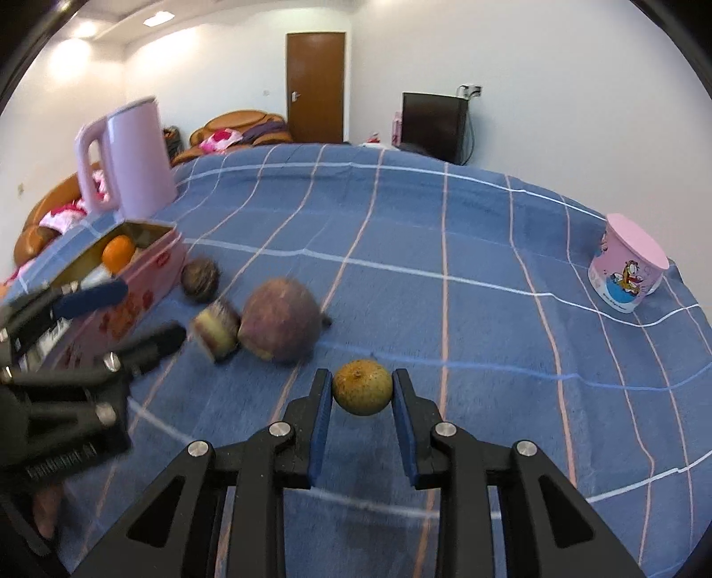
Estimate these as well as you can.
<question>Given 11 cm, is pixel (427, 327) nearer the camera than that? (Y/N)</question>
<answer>N</answer>
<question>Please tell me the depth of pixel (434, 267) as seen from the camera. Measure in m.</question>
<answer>I'd estimate 0.241 m.</answer>
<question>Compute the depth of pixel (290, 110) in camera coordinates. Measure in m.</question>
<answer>About 3.219 m.</answer>
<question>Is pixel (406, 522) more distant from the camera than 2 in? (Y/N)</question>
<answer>Y</answer>
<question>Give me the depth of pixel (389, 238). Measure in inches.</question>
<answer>About 10.8 in from the camera.</answer>
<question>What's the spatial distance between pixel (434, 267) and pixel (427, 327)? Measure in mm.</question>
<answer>Straight line: 75 mm.</answer>
